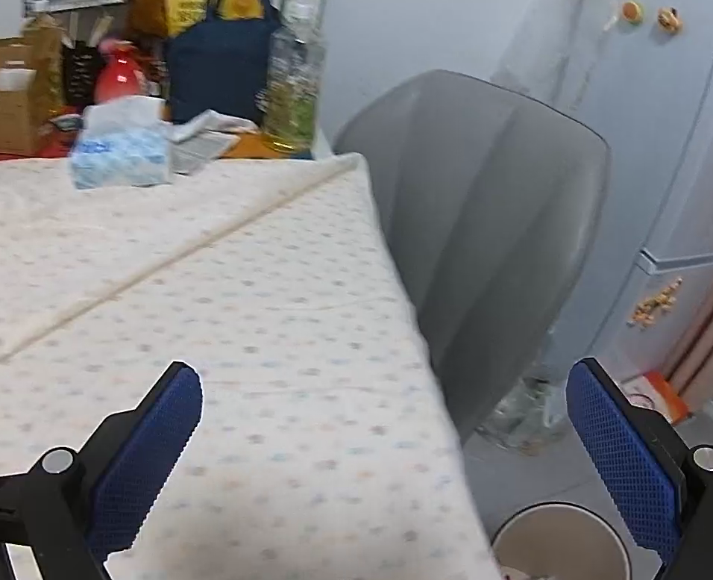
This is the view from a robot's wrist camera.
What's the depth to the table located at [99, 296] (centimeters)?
approximately 37 centimeters
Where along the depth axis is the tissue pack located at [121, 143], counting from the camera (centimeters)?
approximately 50 centimeters
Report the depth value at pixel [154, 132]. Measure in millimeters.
approximately 521 millimeters
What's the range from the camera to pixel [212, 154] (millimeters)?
approximately 645 millimeters
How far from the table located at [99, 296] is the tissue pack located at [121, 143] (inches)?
approximately 9 inches
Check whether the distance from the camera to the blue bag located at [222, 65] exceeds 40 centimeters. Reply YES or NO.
YES
